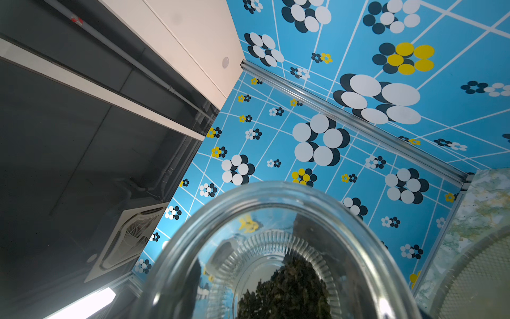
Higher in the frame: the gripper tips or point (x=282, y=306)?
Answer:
the gripper tips
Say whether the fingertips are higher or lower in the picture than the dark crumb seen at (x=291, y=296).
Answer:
higher
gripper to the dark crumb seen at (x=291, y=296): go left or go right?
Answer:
right
